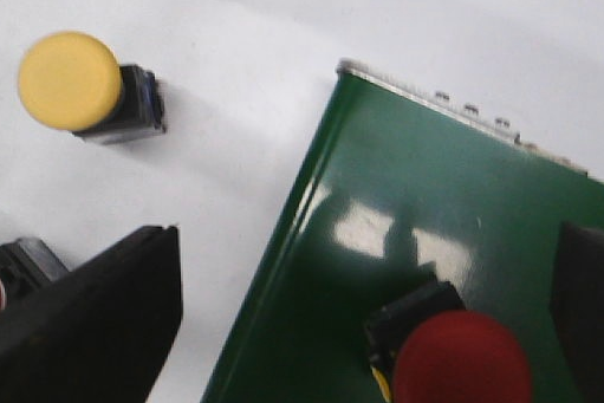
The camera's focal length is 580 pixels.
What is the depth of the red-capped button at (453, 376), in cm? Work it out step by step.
Real size ≈ 3.6 cm
Endpoints: (394, 376), (530, 376)
Apparent size = 530 - 394 = 136 px
Distance = focal length * real size / apparent size = 580 * 3.6 / 136 = 15.4 cm
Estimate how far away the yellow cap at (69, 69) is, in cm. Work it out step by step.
Real size ≈ 3.8 cm
Endpoints: (69, 32), (69, 130)
Apparent size = 130 - 32 = 98 px
Distance = focal length * real size / apparent size = 580 * 3.8 / 98 = 22.5 cm
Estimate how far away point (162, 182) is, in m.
0.296
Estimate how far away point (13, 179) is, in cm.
29.0
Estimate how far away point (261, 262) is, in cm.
23.4
